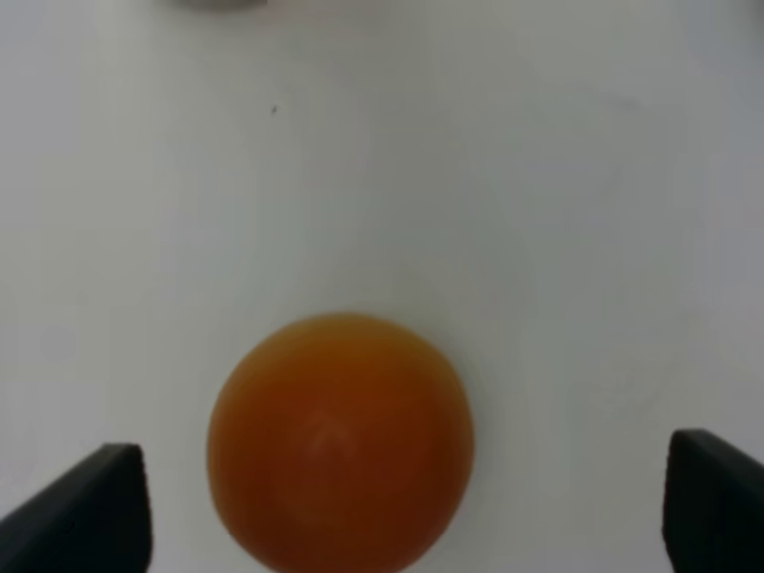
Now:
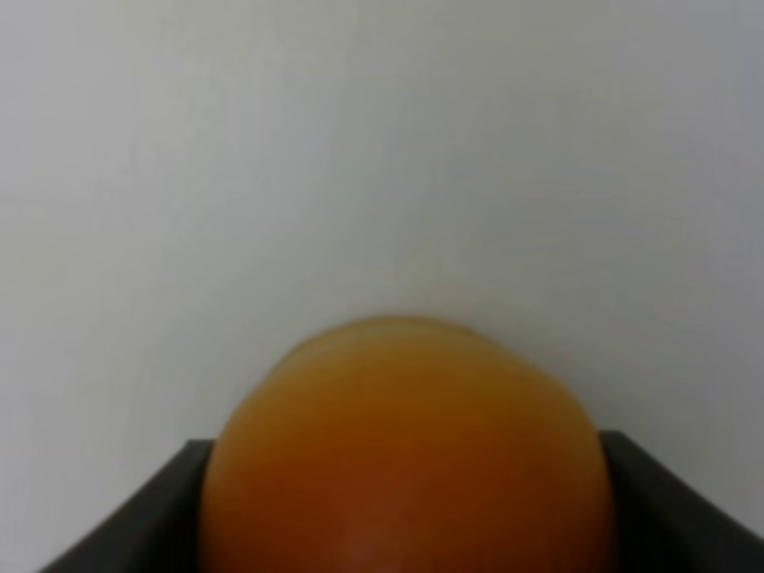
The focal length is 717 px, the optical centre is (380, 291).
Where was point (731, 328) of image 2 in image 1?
[548, 320]
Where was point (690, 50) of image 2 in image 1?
[508, 155]
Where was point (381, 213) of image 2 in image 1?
[332, 251]
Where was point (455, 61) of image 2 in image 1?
[373, 161]
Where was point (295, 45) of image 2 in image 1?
[279, 153]
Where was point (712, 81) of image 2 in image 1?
[522, 172]
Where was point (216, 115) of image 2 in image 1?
[231, 193]
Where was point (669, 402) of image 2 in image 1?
[515, 369]
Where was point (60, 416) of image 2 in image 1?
[122, 388]
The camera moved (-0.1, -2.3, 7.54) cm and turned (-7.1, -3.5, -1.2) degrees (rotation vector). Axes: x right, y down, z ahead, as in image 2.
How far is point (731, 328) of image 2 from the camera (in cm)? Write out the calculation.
In image 1: (548, 320)
Lens distortion: small
With the camera's turn undone = (548, 320) rotated by (7.1, 3.5, 1.2) degrees = (596, 235)
Parallax in x = 596 - 731 = -135 px
Pixels from centre = 596 - 380 = 216 px
Depth = (focal length * move right - pixels from centre * move ahead) / parallax = (717 * (-0.1) - 216 * 7.54) / (-135) = (-71.7 - 1628.64) / (-135) = -1700.34 / (-135) = 12.6 cm
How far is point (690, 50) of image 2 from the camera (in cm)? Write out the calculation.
In image 1: (508, 155)
Lens distortion: small
With the camera's turn undone = (508, 155) rotated by (7.1, 3.5, 1.2) degrees = (563, 61)
Parallax in x = 563 - 690 = -127 px
Pixels from centre = 563 - 380 = 183 px
Depth = (focal length * move right - pixels from centre * move ahead) / parallax = (717 * (-0.1) - 183 * 7.54) / (-127) = (-71.7 - 1379.82) / (-127) = -1451.52 / (-127) = 11.4 cm
